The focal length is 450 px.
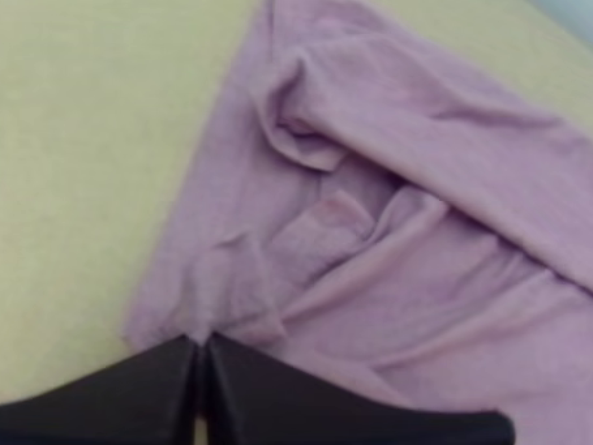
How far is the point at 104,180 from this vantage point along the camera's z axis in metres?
0.172

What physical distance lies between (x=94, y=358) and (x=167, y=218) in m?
0.062

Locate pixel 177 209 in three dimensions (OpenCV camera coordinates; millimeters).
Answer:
(-47, -5, 176)

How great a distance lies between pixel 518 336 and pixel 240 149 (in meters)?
0.164

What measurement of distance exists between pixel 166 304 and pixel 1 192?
0.084 meters

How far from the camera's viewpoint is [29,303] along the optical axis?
0.144 meters

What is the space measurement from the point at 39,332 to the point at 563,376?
0.259 metres

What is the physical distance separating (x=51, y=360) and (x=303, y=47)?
0.177 metres

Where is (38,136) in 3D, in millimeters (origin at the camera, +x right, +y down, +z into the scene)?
(-110, -39, 170)

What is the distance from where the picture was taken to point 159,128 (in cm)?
18.9

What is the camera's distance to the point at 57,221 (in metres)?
0.159

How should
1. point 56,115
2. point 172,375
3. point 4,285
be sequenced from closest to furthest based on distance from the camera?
1. point 172,375
2. point 4,285
3. point 56,115

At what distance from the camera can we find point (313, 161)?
194 millimetres

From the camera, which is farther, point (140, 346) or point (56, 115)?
point (56, 115)

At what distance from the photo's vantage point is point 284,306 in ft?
0.551

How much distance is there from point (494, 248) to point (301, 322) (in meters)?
0.111

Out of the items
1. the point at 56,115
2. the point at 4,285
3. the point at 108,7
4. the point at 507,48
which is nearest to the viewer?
the point at 4,285

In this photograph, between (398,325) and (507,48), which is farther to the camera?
(507,48)

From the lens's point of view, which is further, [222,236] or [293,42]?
[293,42]

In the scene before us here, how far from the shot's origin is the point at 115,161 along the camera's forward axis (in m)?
0.177

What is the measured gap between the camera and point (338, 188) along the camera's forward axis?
0.197m

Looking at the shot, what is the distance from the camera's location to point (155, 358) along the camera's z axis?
79 millimetres

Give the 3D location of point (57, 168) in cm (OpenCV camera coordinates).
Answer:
(-9.8, -2.3, 16.7)
